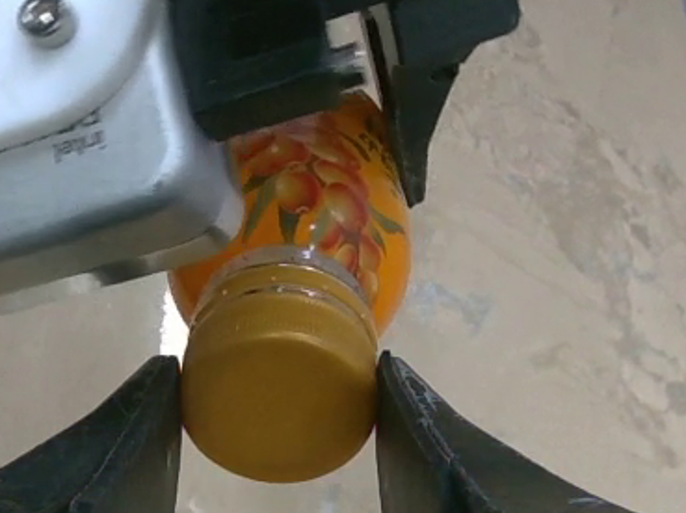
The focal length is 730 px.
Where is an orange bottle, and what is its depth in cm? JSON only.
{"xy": [290, 309], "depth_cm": 13.7}
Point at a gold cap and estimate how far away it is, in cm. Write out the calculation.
Pixel: (281, 352)
Edge pixels: (279, 264), (279, 482)
Apparent size = 482 - 264 = 218 px
True size ~ 4.3 cm
Distance = focal length * true size / apparent size = 730 * 4.3 / 218 = 14.4 cm
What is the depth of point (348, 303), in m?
0.148
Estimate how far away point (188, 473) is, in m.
0.413
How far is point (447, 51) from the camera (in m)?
0.128
